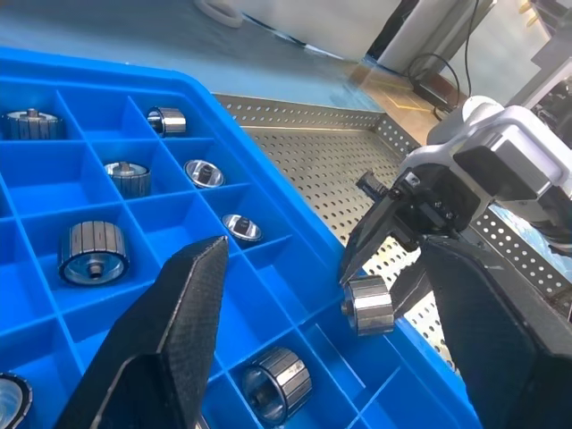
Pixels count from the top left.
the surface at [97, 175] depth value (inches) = 9
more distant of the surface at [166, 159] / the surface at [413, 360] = surface at [166, 159]
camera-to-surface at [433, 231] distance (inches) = 9
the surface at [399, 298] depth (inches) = 8
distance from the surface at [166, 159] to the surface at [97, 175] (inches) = 2
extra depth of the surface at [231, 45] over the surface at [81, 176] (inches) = 14
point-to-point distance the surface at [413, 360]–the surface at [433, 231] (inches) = 3
